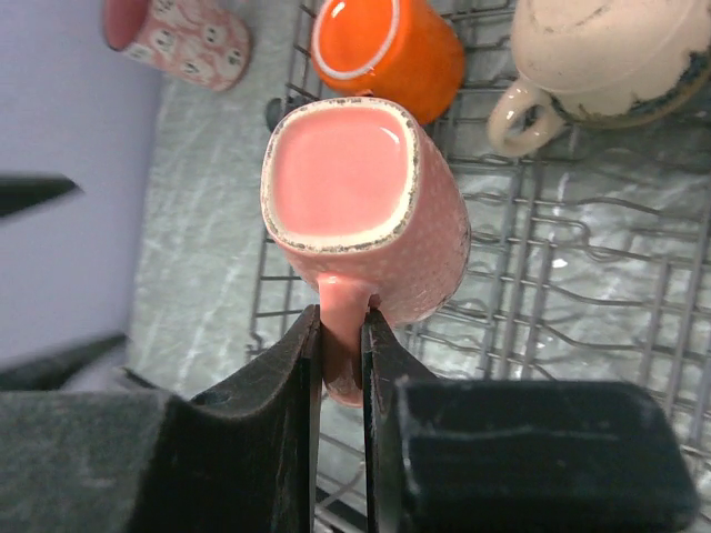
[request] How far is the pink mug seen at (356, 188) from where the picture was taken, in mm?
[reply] Approx. 111 mm.
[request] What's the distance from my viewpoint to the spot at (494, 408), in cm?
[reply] Approx. 3.3 cm.
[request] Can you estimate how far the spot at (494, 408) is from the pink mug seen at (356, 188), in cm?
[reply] Approx. 8.5 cm.
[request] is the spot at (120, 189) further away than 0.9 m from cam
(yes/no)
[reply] No.
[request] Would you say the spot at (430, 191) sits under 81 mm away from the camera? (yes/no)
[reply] No.
